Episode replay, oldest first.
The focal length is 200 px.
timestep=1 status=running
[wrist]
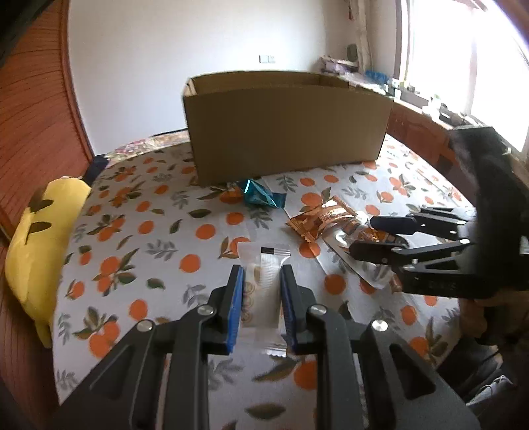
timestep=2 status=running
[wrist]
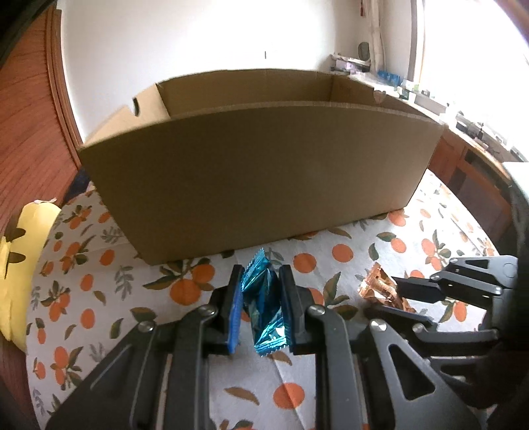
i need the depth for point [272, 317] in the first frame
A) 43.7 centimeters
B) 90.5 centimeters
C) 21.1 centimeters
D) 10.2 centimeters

D)

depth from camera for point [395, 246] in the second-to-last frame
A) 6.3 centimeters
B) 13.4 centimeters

B)

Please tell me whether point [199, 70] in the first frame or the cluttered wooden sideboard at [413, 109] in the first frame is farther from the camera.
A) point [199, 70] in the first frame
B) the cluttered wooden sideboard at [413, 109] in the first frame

A)

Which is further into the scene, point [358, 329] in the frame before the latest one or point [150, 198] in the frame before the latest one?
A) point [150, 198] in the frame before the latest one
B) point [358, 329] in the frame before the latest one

A)

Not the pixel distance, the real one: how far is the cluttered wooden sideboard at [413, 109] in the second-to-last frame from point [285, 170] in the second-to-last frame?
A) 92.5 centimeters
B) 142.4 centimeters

B)

